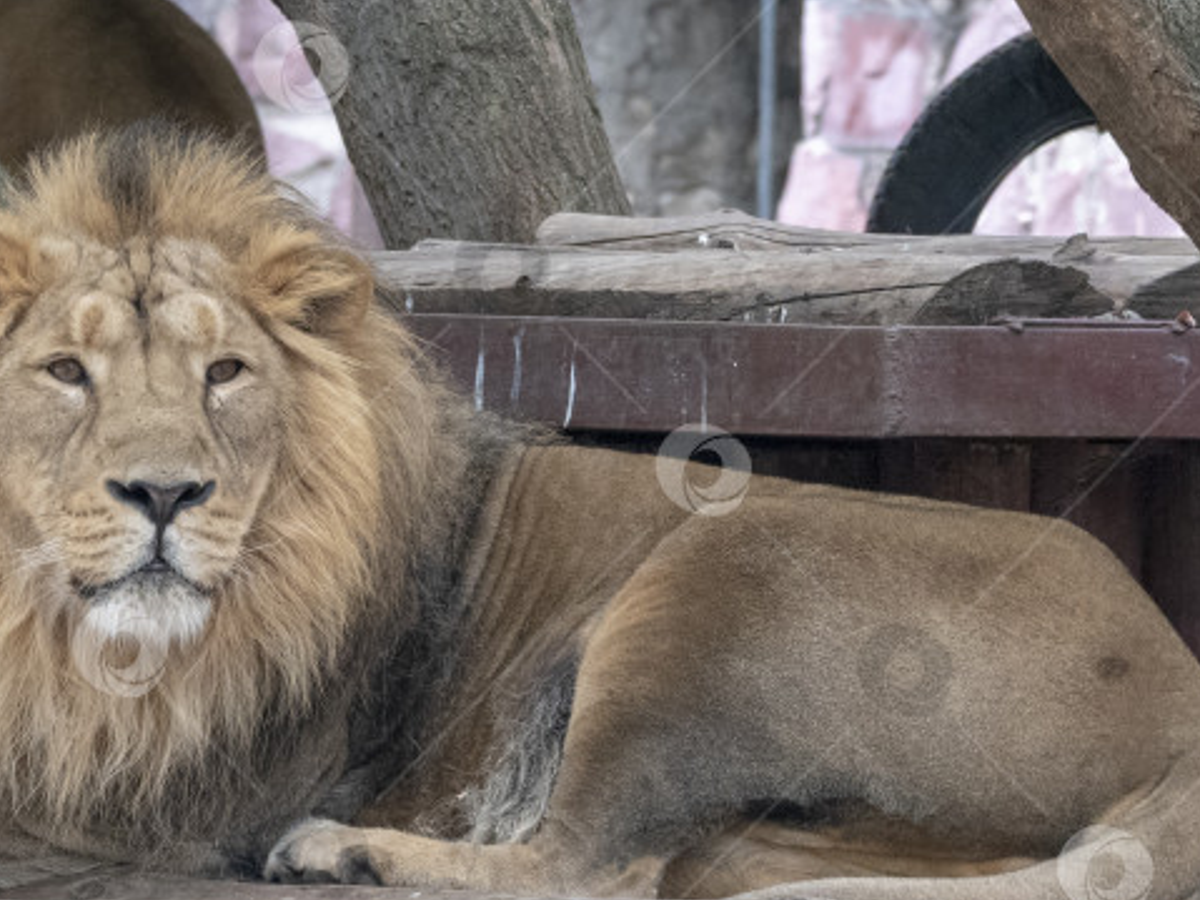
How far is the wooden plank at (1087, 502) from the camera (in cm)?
844.5
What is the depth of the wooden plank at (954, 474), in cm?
843.0
